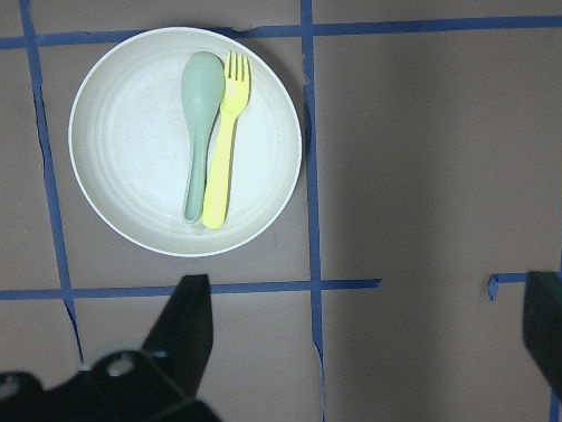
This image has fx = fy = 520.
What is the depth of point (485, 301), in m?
0.51
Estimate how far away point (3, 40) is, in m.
0.45
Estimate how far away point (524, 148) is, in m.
0.47
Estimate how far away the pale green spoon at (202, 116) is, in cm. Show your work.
Actual span: about 13.1 cm
Edges: (202, 53), (202, 200)
Span in the image = 200 - 53 = 147 px
Distance from the camera = focal length * actual span / span in the image = 520 * 13.1 / 147 = 46.3 cm
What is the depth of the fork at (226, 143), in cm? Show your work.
Actual span: about 15.5 cm
Edges: (213, 228), (241, 55)
Span in the image = sqrt((241 - 213)^2 + (228 - 55)^2) = 175 px
Distance from the camera = focal length * actual span / span in the image = 520 * 15.5 / 175 = 46.1 cm
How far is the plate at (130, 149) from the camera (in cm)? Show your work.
Actual span: about 19.9 cm
Edges: (68, 141), (301, 141)
Span in the image = 301 - 68 = 233 px
Distance from the camera = focal length * actual span / span in the image = 520 * 19.9 / 233 = 44.4 cm
